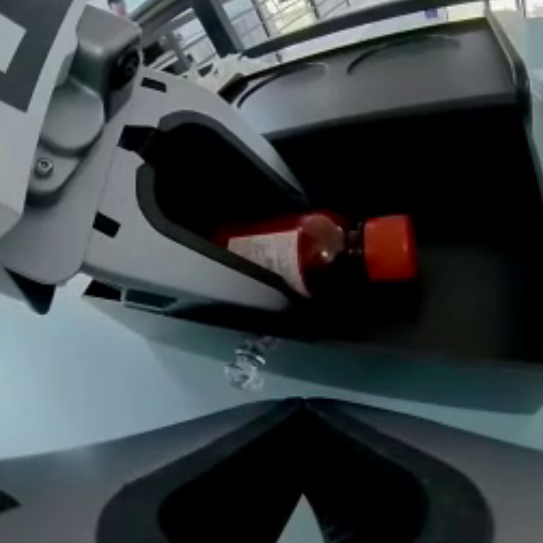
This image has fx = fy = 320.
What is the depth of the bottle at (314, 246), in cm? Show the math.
True size ~ 3.8 cm
Opposite edges: (309, 214), (323, 293)
Size in the image = sqrt((323 - 309)**2 + (293 - 214)**2) = 80 px
Depth = focal length * true size / size in the image = 320 * 3.8 / 80 = 15.2 cm
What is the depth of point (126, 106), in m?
0.117
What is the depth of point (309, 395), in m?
0.149
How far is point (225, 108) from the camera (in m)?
0.158
